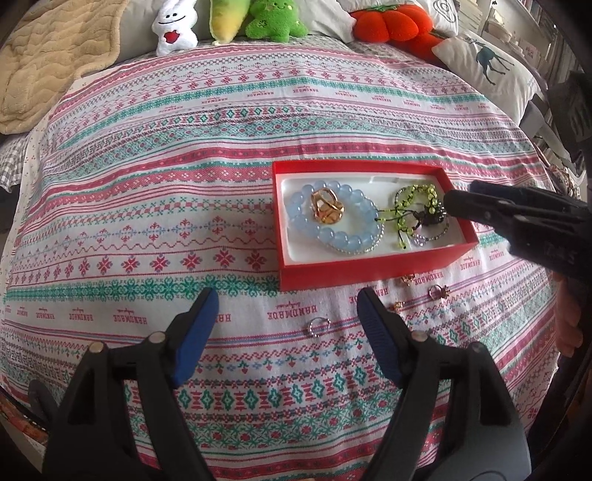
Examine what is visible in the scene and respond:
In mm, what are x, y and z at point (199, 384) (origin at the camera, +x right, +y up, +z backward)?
(-68, -117, -139)

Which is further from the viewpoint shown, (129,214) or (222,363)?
(129,214)

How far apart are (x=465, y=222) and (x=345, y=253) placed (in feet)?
0.42

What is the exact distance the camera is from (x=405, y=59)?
48.2 centimetres

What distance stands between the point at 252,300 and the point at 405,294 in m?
0.14

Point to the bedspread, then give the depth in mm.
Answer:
[184, 184], 211 mm

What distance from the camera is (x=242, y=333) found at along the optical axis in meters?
0.16

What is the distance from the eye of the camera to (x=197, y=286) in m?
0.17

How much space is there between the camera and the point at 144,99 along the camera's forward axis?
11.05 inches

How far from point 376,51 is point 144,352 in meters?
0.83

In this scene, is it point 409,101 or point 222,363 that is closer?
point 222,363

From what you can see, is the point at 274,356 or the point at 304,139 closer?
the point at 274,356

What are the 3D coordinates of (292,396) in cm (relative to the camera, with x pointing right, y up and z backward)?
(0.5, -12.1, -13.8)

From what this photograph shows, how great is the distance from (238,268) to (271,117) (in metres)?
0.19

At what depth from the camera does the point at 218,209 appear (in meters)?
0.20

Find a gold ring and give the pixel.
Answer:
(327,205)

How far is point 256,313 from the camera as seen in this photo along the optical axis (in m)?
0.17

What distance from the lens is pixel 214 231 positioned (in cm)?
19.2

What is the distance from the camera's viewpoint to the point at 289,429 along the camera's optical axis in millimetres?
120
